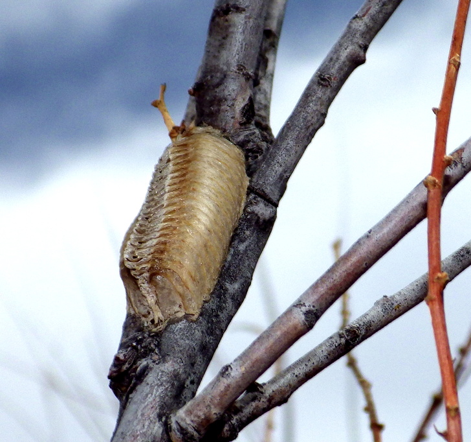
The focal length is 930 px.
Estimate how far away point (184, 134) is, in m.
0.14
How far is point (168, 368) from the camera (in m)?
0.12
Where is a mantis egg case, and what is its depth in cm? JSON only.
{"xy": [184, 227], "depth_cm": 12.8}
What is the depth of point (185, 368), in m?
0.12
